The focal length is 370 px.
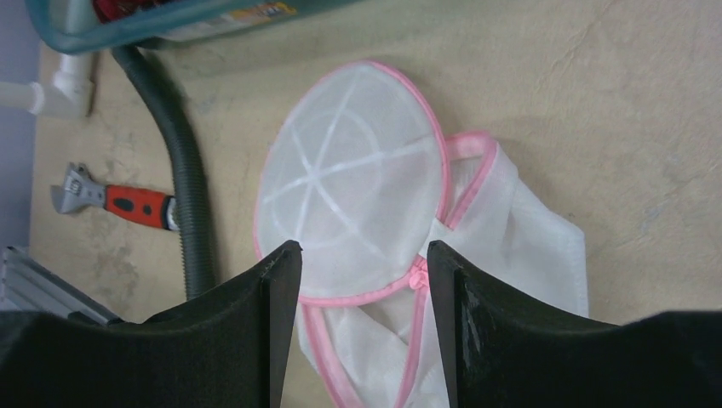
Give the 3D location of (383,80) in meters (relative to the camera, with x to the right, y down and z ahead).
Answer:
(0.009, -0.078, 0.220)

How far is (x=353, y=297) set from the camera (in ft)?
0.724

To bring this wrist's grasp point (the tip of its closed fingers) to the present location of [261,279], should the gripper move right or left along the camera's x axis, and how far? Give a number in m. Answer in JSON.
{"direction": "left", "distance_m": 0.027}

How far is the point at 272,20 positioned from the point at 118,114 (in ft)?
0.732

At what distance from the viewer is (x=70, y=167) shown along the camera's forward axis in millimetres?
421

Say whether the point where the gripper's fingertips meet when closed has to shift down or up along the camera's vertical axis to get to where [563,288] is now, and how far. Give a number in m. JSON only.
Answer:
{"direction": "down", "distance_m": 0.024}

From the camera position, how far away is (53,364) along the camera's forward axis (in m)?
0.037

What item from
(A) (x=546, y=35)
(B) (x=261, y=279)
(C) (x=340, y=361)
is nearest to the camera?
(B) (x=261, y=279)

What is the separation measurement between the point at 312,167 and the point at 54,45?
0.800 ft

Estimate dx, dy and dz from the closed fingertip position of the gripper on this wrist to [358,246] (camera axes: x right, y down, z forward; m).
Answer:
(-0.004, 0.006, 0.066)

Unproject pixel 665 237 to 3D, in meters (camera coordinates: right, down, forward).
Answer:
(0.150, 0.014, 0.185)

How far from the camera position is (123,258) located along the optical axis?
1.334 feet

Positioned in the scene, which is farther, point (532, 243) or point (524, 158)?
point (524, 158)

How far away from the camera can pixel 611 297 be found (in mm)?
196

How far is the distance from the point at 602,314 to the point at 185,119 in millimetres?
355

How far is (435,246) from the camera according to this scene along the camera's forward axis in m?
0.137

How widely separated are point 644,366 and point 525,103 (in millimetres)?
200

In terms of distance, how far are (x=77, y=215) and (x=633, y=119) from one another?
558 millimetres

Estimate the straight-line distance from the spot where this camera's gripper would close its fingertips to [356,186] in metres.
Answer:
0.069

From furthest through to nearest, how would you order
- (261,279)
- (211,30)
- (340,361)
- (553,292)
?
(211,30) → (340,361) → (553,292) → (261,279)

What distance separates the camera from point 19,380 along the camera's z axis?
0.033m

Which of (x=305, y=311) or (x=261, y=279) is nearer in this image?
(x=261, y=279)

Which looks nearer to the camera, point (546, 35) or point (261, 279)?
point (261, 279)

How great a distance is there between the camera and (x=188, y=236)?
1.022 feet

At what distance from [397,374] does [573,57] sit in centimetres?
20.6

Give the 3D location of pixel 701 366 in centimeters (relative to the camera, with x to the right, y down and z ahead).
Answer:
(2.9, 1.4, 3.2)

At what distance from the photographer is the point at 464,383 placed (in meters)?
0.095
